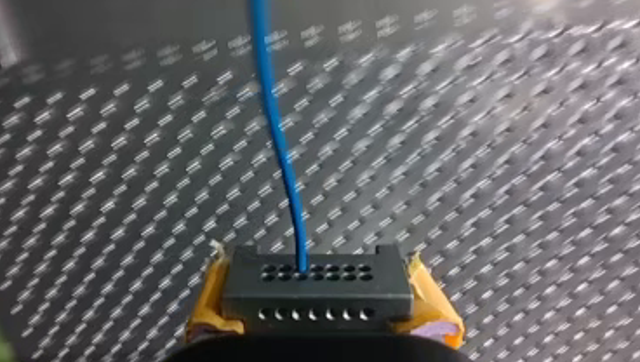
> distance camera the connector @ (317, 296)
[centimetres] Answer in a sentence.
The connector @ (317, 296) is at a depth of 11.1 cm.
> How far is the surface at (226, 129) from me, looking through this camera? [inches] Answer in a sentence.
The camera sees the surface at (226, 129) at a depth of 12.0 in.
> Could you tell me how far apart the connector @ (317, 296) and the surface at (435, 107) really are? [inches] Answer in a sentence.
distance from the connector @ (317, 296) to the surface at (435, 107) is roughly 8.2 in
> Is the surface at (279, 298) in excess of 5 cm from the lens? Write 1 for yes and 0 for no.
1
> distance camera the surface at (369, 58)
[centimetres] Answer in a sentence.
In this image, the depth of the surface at (369, 58) is roughly 28.8 cm.
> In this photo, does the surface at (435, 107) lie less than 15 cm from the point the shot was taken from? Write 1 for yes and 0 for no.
0
